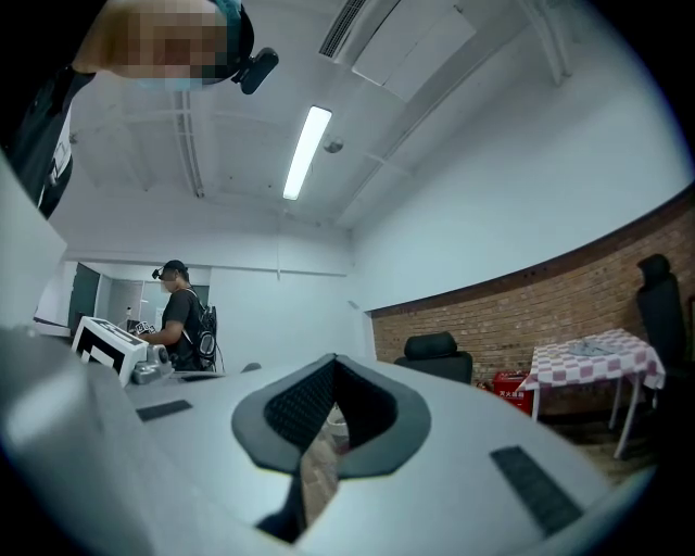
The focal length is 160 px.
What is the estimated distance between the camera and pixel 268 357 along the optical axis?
200.0cm

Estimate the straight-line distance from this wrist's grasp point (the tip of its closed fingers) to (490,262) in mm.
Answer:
1645

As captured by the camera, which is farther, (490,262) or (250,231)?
(250,231)

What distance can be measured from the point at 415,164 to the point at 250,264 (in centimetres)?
259.5

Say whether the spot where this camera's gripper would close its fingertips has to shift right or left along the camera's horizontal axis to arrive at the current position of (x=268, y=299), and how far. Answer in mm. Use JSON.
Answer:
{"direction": "left", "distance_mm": 1020}

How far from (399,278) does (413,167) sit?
146.2 centimetres

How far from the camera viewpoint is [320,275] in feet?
8.777

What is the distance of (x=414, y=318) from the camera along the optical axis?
1.974 m

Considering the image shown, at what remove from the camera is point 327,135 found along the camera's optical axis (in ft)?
4.657

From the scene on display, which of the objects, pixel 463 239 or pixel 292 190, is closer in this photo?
pixel 463 239

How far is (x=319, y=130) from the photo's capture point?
110.6 cm

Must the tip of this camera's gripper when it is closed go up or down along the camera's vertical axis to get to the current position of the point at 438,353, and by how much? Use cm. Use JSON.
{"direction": "down", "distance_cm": 40.4}

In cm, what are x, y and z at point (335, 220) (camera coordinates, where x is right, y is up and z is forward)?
(-11.5, 107.9, 284.0)

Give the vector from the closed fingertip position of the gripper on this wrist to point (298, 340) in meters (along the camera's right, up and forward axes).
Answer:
(-0.614, -0.799, 2.136)

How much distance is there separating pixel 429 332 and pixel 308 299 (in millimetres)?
1730

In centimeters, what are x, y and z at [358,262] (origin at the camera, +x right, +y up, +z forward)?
(30.9, 33.4, 287.6)

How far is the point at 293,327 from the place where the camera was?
7.440ft

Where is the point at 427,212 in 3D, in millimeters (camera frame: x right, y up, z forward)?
(987, 792, 1680)

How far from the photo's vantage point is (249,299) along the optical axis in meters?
2.083

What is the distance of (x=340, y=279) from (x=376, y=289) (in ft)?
2.210

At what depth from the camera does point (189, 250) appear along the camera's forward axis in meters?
1.791

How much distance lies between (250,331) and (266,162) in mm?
2264

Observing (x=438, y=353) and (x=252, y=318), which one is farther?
(x=252, y=318)

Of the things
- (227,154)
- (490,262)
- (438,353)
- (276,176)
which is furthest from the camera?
(276,176)

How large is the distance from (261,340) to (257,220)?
1.813 m

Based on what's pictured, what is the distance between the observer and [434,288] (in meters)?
1.607

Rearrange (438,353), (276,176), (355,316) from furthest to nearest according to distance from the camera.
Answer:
(355,316)
(276,176)
(438,353)
